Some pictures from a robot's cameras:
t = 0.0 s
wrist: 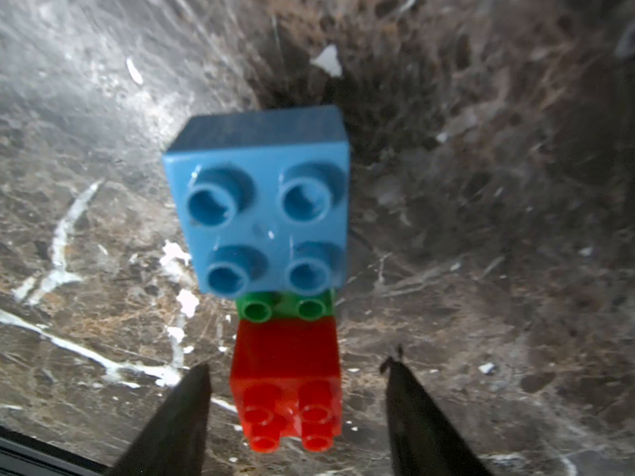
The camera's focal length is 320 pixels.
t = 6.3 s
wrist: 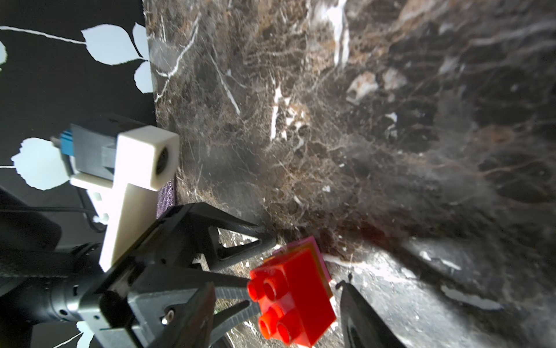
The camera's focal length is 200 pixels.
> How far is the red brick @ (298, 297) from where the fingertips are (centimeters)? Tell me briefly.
About 1.8 centimetres from the red brick @ (298, 297).
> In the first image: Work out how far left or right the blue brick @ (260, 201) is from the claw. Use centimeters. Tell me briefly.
0.6 centimetres to the left or so.
